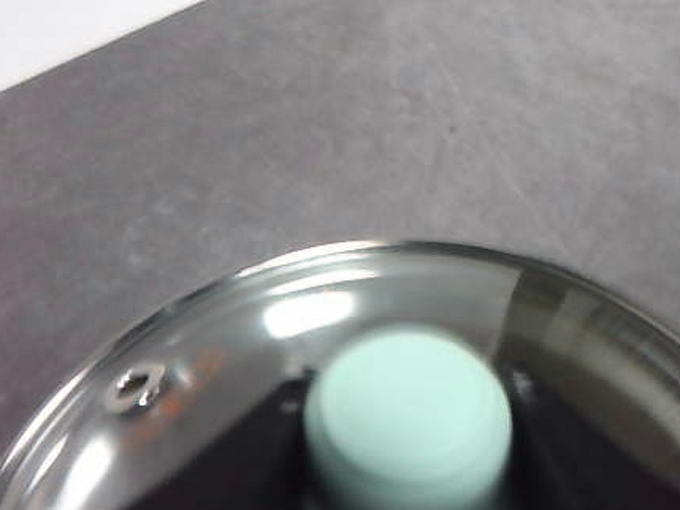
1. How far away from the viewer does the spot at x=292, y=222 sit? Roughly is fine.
It's roughly 42 cm from the lens.
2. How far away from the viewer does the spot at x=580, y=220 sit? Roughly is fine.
It's roughly 40 cm from the lens.
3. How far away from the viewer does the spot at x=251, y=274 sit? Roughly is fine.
It's roughly 18 cm from the lens.
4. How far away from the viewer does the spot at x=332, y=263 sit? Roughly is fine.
It's roughly 19 cm from the lens.
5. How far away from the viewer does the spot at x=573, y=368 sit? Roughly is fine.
It's roughly 17 cm from the lens.
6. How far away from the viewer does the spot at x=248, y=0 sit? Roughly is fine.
It's roughly 62 cm from the lens.
